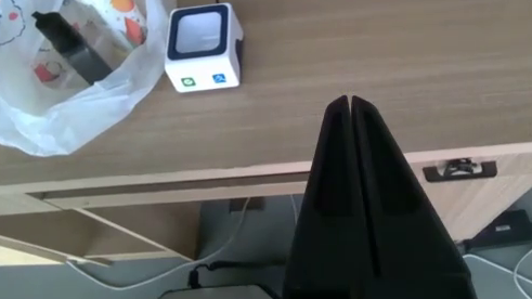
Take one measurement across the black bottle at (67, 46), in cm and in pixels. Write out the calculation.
Physical span ~ 3.4 cm
Edges: (61, 53), (80, 35)
Span in pixels = sqrt((80 - 61)**2 + (53 - 35)**2) = 26 px
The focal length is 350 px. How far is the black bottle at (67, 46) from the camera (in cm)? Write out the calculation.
Distance = focal length * physical span / span in pixels = 350 * 3.4 / 26 = 45.8 cm
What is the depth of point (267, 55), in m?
0.532
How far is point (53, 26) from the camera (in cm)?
44.1
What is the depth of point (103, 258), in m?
1.035
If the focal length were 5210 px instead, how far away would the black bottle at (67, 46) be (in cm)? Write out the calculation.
Distance = focal length * physical span / span in pixels = 5210 * 3.4 / 26 = 681.3 cm
